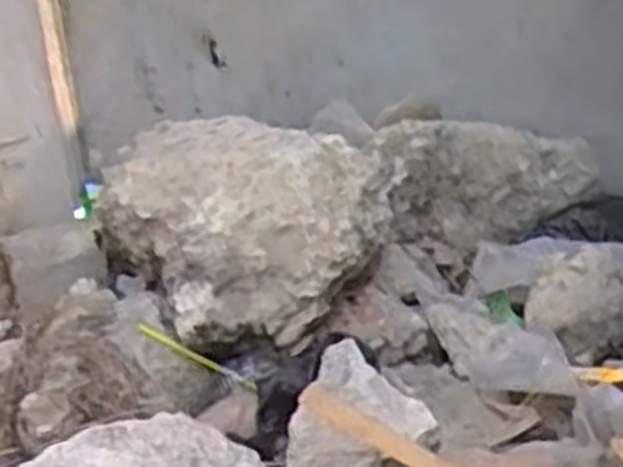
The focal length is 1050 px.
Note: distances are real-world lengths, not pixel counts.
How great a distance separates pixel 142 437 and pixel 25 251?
537 millimetres

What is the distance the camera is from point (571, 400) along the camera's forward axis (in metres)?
1.14

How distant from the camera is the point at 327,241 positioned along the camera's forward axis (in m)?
1.22

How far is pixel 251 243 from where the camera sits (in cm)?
121.9

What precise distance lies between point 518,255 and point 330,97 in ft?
1.21

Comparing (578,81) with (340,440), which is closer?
(340,440)

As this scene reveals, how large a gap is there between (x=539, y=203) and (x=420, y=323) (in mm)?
343

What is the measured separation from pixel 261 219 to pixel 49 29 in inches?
19.70

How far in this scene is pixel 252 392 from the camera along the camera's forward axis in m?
1.20

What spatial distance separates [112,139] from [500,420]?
77.6 cm

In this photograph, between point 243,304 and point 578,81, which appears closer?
point 243,304

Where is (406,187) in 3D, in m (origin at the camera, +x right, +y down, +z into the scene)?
(0.139, -0.067, 1.537)

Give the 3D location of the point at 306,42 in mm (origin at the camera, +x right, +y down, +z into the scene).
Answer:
(-8, -277, 1541)

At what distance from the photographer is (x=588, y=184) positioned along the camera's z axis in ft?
5.09

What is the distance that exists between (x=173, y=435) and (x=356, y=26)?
2.336 ft

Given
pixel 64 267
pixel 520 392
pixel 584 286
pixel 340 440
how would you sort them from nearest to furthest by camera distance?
pixel 340 440
pixel 520 392
pixel 584 286
pixel 64 267

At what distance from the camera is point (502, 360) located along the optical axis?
4.069 ft

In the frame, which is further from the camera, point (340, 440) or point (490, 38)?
point (490, 38)

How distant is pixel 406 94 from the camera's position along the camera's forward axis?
5.073 ft

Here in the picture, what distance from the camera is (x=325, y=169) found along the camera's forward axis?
1250 millimetres

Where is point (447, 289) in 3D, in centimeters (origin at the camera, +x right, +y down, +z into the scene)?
(18.7, 7.7, 144.3)

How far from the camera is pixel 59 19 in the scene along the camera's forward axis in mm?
1513

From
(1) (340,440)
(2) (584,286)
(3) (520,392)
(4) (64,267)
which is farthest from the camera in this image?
(4) (64,267)
